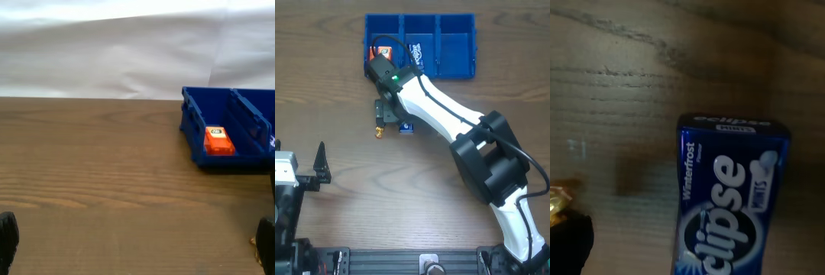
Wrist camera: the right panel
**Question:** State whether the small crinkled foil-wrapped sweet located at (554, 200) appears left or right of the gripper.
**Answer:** From what I can see, left.

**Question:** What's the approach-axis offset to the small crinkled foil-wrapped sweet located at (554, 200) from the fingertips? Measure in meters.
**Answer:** Close to 0.008 meters.

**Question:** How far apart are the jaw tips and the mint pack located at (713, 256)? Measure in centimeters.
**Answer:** I'd put it at 1.5 centimeters.

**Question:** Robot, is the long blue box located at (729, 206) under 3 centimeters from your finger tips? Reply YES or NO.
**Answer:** YES

